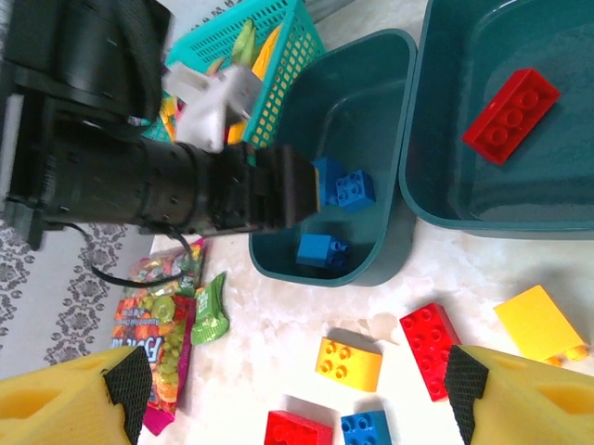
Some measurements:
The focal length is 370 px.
[request] Where along the depth axis is the yellow brick seen at 348,363, counting from the camera?
a: 0.17 meters b: 0.31 meters c: 0.09 meters
[reply] b
[request] From the camera's point of view, is pixel 159,57 or pixel 553,286 farther away?
a: pixel 159,57 b: pixel 553,286
[reply] b
[request] depth from camera for pixel 416,60
a: 0.15 meters b: 0.30 meters
[reply] b
[request] Is pixel 574,183 at a shallower depth than pixel 120,24?
a: Yes b: No
[reply] b
